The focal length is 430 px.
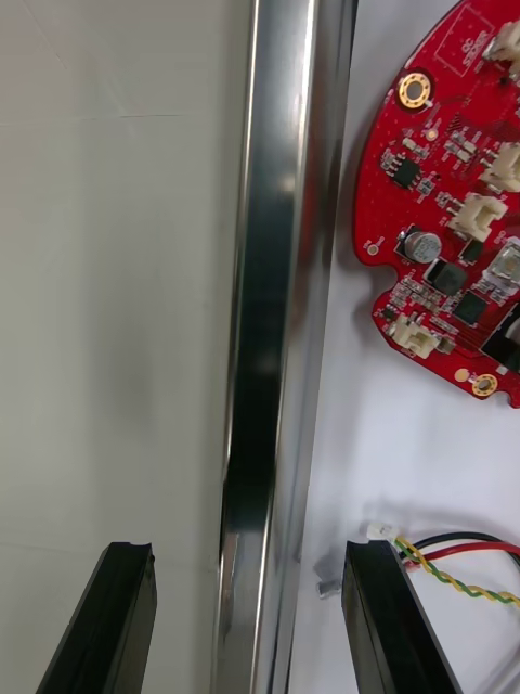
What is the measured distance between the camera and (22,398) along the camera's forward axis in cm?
12.7

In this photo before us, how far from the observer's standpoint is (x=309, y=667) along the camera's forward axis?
0.472 feet

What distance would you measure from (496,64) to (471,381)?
0.220 feet

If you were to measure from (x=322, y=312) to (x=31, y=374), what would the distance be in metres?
0.085

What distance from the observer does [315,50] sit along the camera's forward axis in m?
0.072

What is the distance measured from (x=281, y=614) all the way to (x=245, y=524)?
44mm

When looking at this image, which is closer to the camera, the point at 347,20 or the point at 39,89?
the point at 347,20

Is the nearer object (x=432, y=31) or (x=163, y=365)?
(x=432, y=31)

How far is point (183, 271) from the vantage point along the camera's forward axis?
0.111 m

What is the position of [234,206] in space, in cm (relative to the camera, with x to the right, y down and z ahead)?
(-0.4, -3.4, 10.5)

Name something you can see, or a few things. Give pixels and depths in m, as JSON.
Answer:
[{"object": "bare table", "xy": [108, 272], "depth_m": 0.113}, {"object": "round red circuit board", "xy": [456, 196], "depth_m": 0.089}, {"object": "metal tray", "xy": [272, 272], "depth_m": 0.080}]

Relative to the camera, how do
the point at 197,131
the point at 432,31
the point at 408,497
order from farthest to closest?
the point at 408,497 > the point at 197,131 > the point at 432,31

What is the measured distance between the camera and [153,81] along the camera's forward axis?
9.9 cm

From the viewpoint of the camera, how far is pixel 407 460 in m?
0.119

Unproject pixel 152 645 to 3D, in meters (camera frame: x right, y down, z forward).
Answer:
(-0.035, 0.108, 0.152)

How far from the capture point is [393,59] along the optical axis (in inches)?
3.59

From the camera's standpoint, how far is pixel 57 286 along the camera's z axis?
11.6 centimetres

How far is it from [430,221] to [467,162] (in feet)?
0.043
